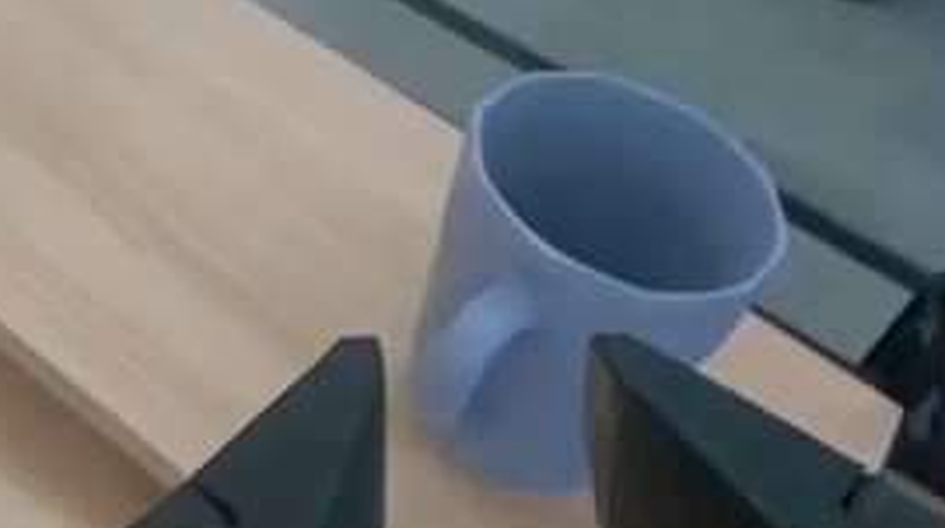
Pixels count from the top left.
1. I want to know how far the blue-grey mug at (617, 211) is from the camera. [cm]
34.4 cm.
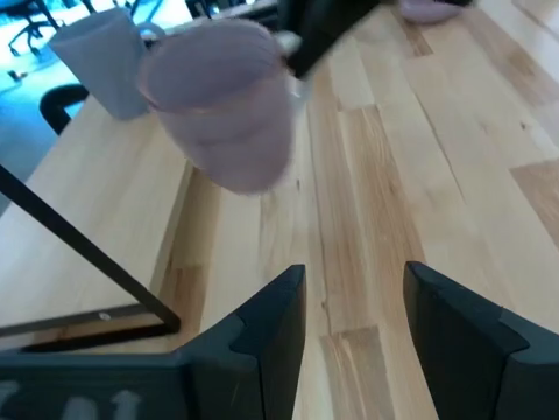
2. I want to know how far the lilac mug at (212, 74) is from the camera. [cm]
24.3 cm.
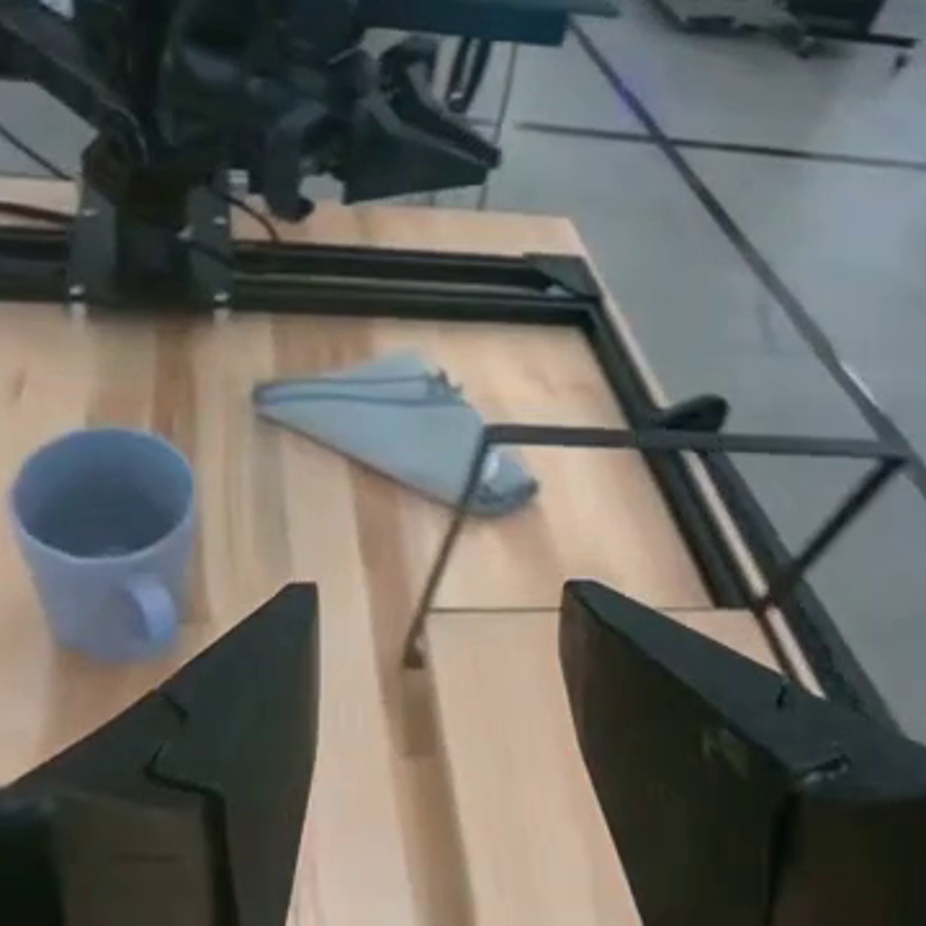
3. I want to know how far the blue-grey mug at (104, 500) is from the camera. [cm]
45.2 cm.
